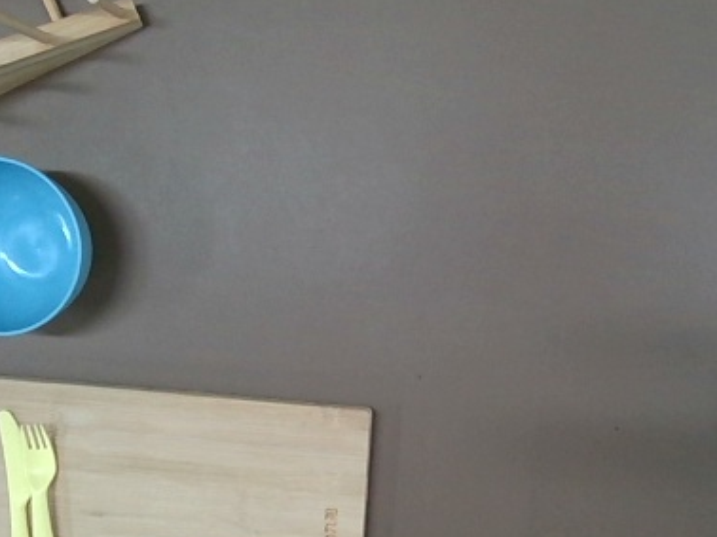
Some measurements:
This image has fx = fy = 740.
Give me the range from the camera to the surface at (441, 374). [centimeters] 59 cm
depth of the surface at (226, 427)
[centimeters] 61 cm
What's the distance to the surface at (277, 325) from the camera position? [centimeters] 61 cm
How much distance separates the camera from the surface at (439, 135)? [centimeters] 59 cm
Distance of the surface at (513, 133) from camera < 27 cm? No
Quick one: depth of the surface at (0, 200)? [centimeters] 62 cm
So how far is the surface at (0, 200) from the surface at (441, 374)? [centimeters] 37 cm
